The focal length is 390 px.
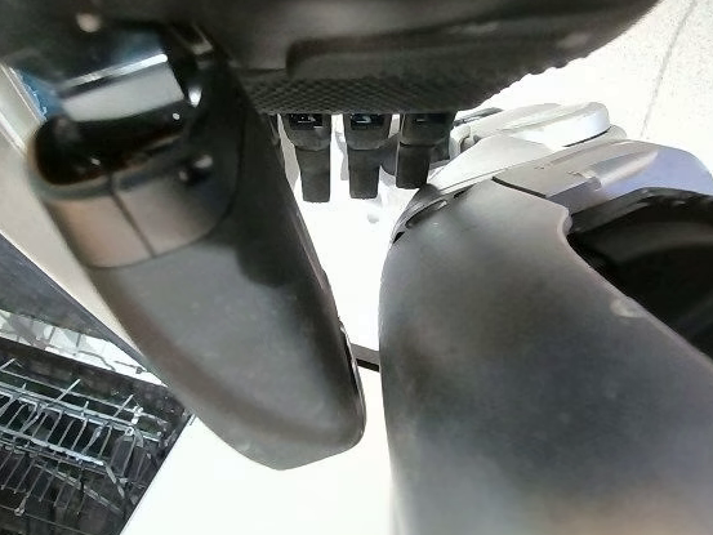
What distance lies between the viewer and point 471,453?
6.0 cm

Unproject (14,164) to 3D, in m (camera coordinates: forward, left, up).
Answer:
(0.151, 0.139, 0.042)

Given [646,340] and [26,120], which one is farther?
[26,120]

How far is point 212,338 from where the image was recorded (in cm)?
6.3

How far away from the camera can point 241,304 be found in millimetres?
62

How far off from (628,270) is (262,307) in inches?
3.29

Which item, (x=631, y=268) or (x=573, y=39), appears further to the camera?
(x=631, y=268)

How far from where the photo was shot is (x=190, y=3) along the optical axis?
0.152 feet

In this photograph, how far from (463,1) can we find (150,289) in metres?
0.058

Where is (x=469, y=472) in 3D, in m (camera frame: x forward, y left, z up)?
(0.059, -0.017, -0.030)

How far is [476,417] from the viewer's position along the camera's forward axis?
0.062 meters

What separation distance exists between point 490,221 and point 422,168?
0.055 m

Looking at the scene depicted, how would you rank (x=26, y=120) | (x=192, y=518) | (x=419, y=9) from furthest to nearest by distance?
(x=192, y=518)
(x=26, y=120)
(x=419, y=9)

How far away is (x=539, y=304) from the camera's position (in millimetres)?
73

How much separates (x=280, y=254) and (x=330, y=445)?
47 mm

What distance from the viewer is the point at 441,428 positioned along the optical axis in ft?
0.212

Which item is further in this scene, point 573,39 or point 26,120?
point 26,120

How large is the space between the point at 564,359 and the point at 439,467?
26 millimetres

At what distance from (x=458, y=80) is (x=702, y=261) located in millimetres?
62

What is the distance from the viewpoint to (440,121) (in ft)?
0.399

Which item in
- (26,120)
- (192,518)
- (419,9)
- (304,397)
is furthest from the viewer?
(192,518)

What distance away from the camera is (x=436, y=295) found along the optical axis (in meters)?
0.086

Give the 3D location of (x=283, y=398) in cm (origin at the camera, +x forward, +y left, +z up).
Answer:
(7.5, 1.4, -2.5)
